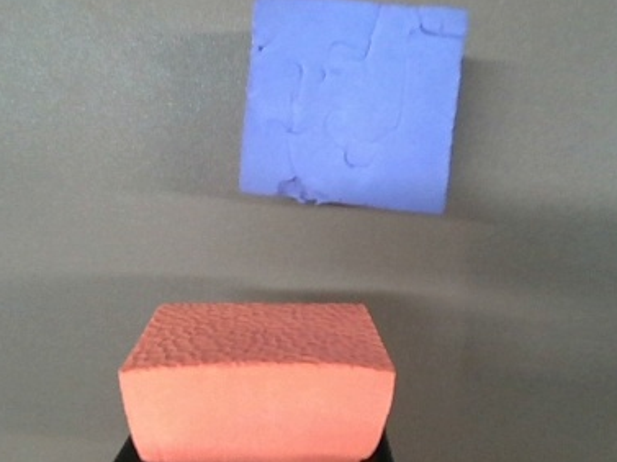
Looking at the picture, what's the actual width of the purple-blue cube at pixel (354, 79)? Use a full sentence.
The span of the purple-blue cube at pixel (354, 79) from edge to edge is 0.060 m.

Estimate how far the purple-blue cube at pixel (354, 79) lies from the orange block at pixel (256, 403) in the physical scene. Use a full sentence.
The orange block at pixel (256, 403) and the purple-blue cube at pixel (354, 79) sit about 0.096 m from each other.

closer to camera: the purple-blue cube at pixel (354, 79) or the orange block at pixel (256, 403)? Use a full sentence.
Measured from the camera, the closer of the purple-blue cube at pixel (354, 79) and the orange block at pixel (256, 403) is the orange block.

